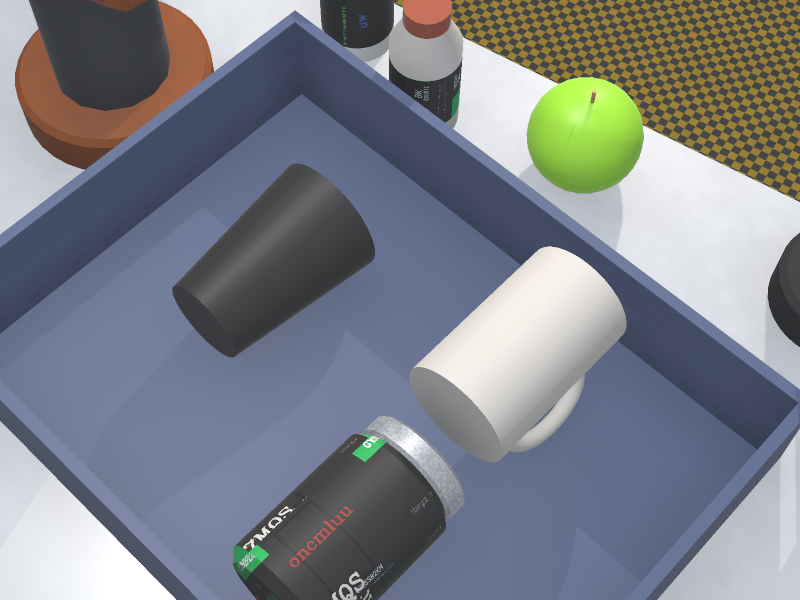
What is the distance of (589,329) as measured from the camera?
2.287 ft

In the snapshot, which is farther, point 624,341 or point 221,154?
point 221,154

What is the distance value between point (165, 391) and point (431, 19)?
275 mm

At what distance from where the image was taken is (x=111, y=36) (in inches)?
30.76

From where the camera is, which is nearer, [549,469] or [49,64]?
[549,469]

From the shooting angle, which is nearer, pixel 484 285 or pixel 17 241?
pixel 17 241

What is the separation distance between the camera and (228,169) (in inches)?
33.63

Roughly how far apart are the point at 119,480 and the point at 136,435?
29 mm

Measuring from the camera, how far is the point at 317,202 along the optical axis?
75.2 cm

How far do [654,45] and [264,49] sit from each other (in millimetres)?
1058

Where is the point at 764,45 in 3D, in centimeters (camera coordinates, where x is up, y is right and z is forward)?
(34.6, 49.6, 176.5)

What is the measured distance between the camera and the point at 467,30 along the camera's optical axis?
1775mm

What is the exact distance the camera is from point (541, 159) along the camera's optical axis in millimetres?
817

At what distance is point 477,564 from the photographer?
72.2cm

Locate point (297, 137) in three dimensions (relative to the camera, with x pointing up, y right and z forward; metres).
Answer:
(0.109, -0.069, 0.868)

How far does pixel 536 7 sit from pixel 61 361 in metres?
1.174

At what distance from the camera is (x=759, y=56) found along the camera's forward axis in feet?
5.760
